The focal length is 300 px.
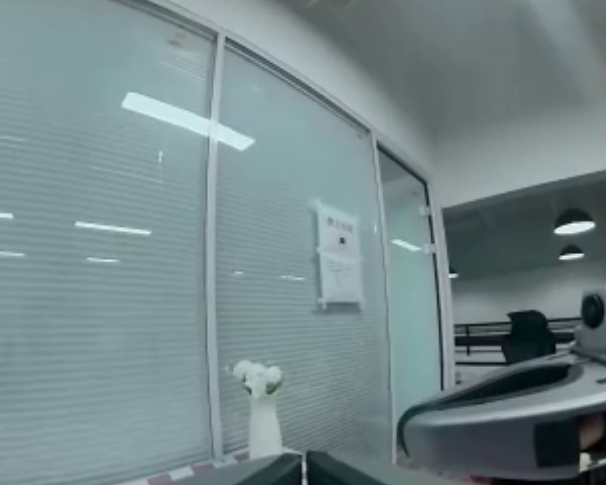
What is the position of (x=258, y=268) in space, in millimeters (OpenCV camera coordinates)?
(-162, 94, 1097)

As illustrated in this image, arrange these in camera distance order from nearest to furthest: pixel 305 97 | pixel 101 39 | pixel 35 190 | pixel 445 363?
pixel 35 190
pixel 101 39
pixel 305 97
pixel 445 363

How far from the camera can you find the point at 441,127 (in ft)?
9.430

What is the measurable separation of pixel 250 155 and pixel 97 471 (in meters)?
1.173

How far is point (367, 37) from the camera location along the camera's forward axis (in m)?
2.271

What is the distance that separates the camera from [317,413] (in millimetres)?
1127

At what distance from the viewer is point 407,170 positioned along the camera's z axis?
237.4 centimetres

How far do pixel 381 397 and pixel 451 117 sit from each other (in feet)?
8.915

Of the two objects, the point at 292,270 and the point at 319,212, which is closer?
the point at 292,270

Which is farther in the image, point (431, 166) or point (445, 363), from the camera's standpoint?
point (431, 166)

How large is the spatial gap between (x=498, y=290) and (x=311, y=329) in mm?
4160

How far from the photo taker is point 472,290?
4.403 m

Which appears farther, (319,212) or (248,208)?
(319,212)

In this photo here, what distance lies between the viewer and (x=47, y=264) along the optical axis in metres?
0.627

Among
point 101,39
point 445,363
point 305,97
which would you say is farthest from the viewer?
point 445,363

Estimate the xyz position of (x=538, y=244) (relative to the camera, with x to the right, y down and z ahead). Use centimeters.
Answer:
(342.6, -8.3, 384.2)

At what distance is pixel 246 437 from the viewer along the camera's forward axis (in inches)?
34.50

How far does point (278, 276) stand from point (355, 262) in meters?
0.519

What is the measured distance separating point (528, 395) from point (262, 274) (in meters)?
1.035

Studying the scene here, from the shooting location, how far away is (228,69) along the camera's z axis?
1.220 meters

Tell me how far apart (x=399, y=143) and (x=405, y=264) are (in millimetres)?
934

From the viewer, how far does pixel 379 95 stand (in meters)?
2.220

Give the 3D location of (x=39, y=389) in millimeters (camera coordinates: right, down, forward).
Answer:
(-641, 329, 531)
